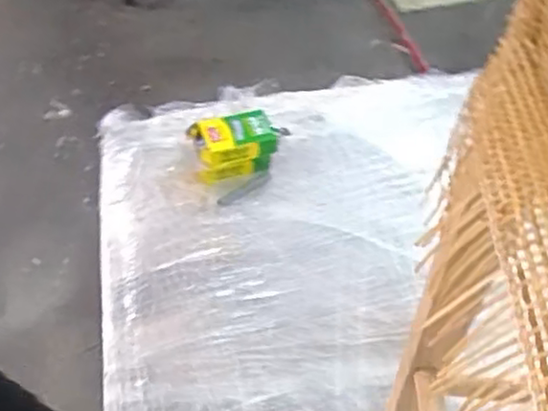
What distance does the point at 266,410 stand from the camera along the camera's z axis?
0.828 meters

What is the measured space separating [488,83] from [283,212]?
2.332 feet

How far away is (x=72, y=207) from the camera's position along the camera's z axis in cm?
213.2

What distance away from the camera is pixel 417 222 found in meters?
1.035

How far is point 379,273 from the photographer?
3.211 feet

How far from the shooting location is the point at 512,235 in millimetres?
296

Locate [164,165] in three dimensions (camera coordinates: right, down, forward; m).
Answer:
(-0.181, -0.065, 1.115)

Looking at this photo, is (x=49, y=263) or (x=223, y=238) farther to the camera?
(x=49, y=263)

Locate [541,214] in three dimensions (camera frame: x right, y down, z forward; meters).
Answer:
(0.111, 0.004, 0.293)

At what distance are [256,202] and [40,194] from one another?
1.389m

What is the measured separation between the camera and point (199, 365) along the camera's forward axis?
2.846 feet

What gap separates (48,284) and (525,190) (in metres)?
1.854

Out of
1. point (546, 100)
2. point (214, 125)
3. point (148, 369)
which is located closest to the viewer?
point (546, 100)

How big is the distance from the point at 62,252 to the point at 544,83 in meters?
1.861

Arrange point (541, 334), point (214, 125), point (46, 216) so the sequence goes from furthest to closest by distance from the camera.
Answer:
point (46, 216) → point (214, 125) → point (541, 334)

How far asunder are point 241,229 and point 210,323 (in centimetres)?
17.4

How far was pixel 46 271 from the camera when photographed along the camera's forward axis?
2.007 m

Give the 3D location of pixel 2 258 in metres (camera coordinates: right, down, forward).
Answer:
(-0.842, 0.164, 2.077)

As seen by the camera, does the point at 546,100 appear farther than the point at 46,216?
No

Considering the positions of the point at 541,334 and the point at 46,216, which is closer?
the point at 541,334

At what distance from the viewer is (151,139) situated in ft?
3.810

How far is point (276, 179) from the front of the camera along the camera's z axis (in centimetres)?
110.3

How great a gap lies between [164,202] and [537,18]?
0.788 meters
